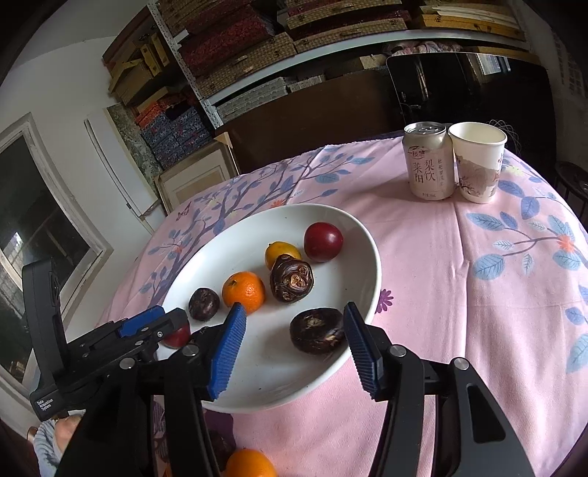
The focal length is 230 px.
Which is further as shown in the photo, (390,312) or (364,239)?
(364,239)

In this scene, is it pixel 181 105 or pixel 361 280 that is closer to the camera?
pixel 361 280

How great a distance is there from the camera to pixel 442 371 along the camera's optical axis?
2.53 inches

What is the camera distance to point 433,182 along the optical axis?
22.6 centimetres

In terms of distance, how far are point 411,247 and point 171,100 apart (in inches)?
67.34

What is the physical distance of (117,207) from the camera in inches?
42.09

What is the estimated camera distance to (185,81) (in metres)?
1.16

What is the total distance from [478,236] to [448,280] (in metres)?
0.07

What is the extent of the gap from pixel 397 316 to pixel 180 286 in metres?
0.26

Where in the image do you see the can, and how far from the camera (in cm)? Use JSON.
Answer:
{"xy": [429, 161], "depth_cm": 21.0}

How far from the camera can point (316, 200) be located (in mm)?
343

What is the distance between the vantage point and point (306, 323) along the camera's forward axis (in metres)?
0.17

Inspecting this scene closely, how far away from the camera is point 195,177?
1.20 metres

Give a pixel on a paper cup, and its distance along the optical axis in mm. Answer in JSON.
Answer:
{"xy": [478, 167], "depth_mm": 172}

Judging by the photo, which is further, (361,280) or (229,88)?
(229,88)

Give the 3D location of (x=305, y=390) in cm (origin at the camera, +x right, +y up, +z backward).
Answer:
(0.6, -8.8, -12.2)

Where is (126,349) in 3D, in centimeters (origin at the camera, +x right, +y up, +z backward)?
(-11.6, -6.8, -11.2)

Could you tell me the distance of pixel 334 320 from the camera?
0.16 meters

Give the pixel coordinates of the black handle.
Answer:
(46, 402)

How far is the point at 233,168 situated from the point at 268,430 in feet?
3.88
